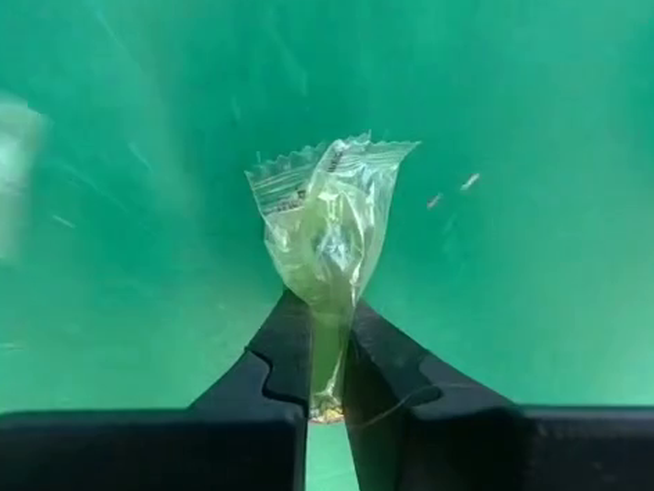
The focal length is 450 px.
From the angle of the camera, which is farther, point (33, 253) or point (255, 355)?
point (33, 253)

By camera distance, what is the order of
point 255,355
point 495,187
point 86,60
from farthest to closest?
1. point 495,187
2. point 86,60
3. point 255,355

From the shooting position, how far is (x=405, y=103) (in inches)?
4.48

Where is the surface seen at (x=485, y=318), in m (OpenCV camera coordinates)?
(0.046, 0.021, 0.135)

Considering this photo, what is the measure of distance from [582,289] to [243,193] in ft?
0.333

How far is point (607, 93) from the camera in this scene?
121 mm

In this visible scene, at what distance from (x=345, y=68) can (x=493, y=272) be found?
6.9 centimetres

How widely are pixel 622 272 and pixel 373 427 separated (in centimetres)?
10.2

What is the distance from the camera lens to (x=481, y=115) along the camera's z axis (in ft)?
0.386

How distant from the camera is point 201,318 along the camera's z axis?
122 millimetres

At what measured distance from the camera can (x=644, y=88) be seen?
0.400 feet

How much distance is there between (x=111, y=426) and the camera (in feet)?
0.109

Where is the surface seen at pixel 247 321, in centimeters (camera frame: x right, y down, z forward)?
(-2.2, 2.1, 12.4)

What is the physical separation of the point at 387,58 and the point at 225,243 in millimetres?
61

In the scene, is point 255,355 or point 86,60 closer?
point 255,355

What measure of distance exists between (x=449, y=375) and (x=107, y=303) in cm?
9.1

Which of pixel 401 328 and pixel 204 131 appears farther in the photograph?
pixel 401 328

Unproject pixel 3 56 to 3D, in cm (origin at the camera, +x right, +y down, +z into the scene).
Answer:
(-7.5, -4.4, 9.8)

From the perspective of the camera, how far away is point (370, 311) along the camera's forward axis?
0.095 metres

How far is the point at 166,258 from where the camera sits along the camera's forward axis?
116mm

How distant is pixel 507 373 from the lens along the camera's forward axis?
5.57 inches

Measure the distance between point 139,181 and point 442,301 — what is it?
3.49 inches

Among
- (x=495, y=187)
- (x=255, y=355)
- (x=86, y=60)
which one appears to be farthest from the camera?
(x=495, y=187)
